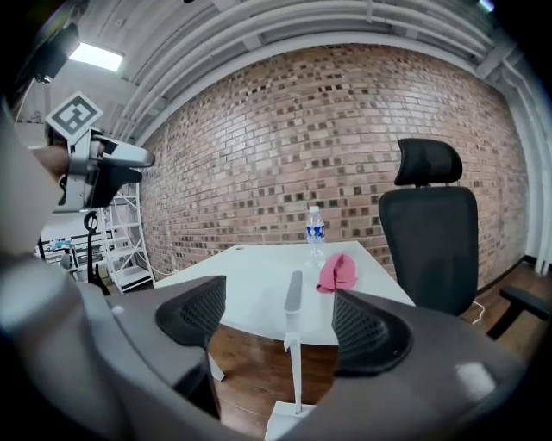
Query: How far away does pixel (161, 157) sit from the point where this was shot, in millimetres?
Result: Approximately 1167 millimetres.
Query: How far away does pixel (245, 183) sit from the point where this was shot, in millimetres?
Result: Approximately 847 millimetres.
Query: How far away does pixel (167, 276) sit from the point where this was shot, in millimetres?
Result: Approximately 1336 millimetres.
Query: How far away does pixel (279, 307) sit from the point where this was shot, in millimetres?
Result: Approximately 278 millimetres.
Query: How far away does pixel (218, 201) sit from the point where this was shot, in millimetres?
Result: Approximately 931 millimetres.
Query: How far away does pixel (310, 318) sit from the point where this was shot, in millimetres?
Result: Approximately 230 millimetres.
